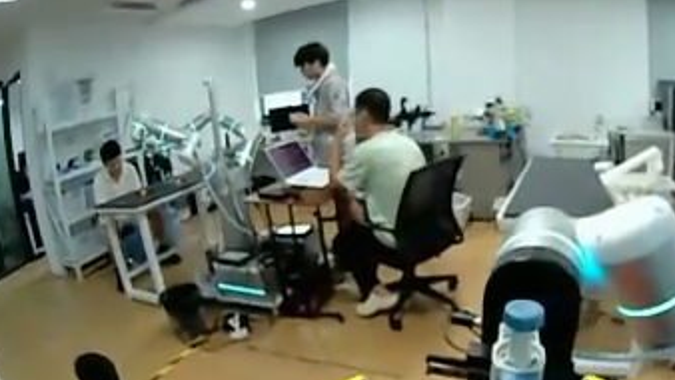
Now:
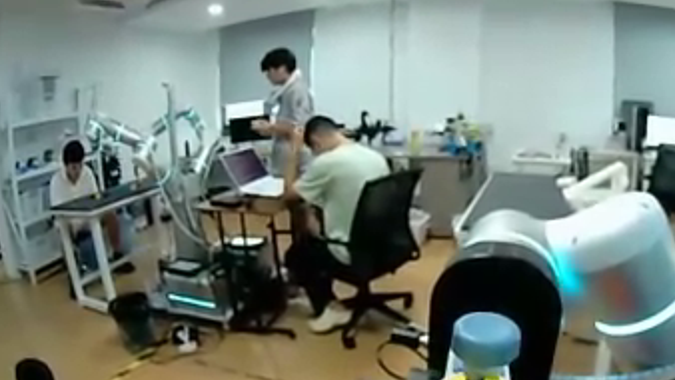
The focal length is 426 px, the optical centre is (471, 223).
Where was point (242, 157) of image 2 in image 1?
[286, 149]
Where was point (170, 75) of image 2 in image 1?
[208, 70]
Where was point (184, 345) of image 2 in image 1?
[235, 331]
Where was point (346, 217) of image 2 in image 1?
[390, 205]
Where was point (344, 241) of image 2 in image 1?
[389, 227]
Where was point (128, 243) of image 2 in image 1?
[174, 235]
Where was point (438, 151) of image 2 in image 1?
[477, 135]
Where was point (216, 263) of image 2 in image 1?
[265, 251]
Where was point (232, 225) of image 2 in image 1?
[280, 215]
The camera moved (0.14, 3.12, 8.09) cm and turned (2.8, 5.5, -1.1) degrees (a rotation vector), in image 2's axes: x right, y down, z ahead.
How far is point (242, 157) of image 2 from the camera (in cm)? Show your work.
In image 1: (286, 149)
Lens distortion: too large to triangulate
Depth by eye ≈ 217.8 cm
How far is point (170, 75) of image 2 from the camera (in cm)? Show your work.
In image 1: (208, 70)
Lens distortion: too large to triangulate
Depth by eye ≈ 423.5 cm
